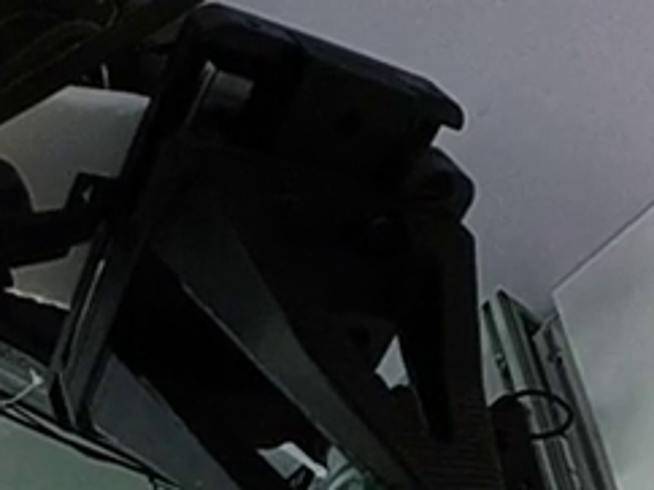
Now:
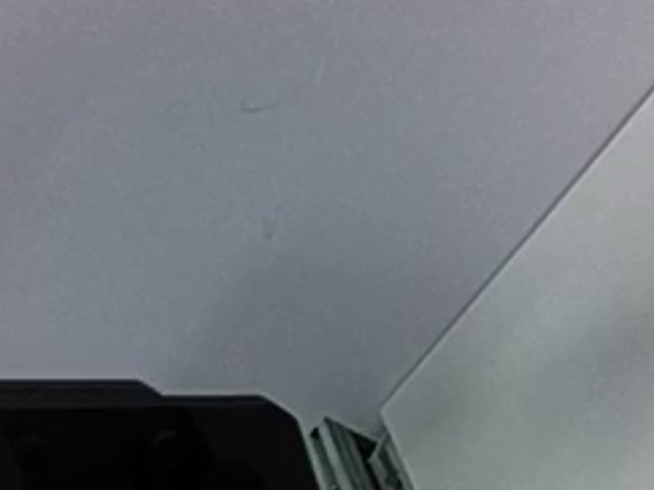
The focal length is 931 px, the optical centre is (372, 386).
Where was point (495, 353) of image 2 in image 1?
out of view
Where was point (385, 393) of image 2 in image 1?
[559, 277]
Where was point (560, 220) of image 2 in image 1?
out of view
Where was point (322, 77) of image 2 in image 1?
out of view
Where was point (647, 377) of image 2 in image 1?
out of view
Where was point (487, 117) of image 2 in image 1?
out of view
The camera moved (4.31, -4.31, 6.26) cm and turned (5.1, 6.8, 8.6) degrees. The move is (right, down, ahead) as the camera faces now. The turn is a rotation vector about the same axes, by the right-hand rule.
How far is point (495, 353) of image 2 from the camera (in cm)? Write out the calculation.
Same point in image 1: out of view, so can't triangulate
Depth ≈ 64.9 cm
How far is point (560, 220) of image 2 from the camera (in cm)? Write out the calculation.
Same point in image 1: out of view, so can't triangulate
Depth ≈ 64.7 cm
